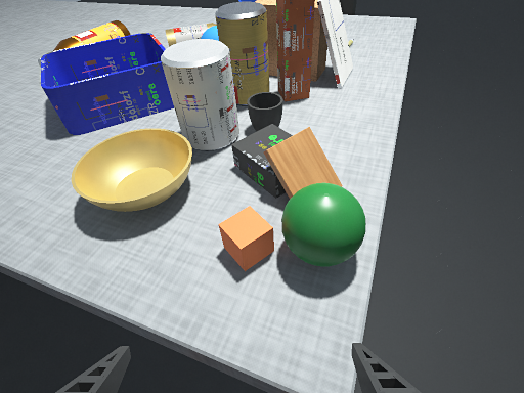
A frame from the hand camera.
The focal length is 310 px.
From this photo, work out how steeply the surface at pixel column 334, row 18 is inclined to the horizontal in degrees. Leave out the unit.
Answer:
70
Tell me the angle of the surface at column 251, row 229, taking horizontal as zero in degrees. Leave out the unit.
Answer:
0
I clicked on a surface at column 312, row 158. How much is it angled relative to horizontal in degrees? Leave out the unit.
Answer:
44
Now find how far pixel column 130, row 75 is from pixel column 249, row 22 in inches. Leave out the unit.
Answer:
7
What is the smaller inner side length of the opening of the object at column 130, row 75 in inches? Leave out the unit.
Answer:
5
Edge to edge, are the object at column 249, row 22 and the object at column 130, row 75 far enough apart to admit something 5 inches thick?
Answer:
No.
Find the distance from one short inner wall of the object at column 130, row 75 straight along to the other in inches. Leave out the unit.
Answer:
6
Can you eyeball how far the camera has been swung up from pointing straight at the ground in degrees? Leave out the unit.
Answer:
45
